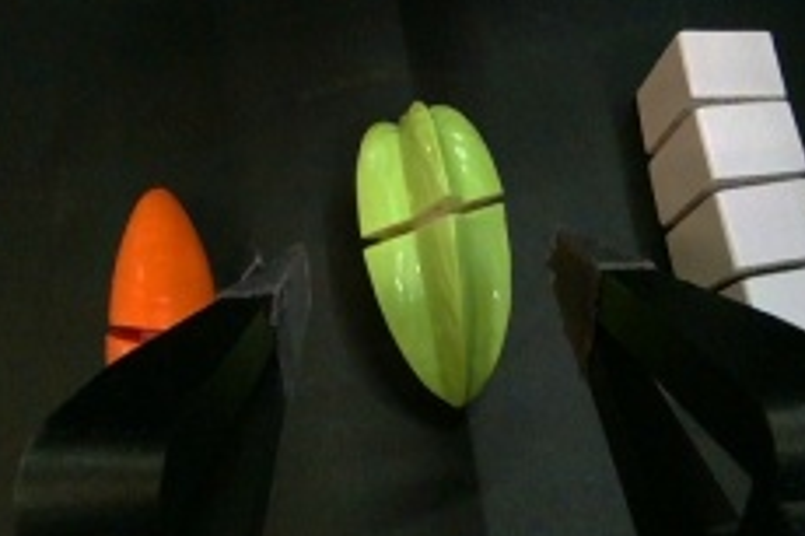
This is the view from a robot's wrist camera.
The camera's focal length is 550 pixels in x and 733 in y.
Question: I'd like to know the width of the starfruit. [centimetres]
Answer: 4.6

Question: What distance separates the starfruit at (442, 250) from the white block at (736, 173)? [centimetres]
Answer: 10.1

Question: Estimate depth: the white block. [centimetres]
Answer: 18.1

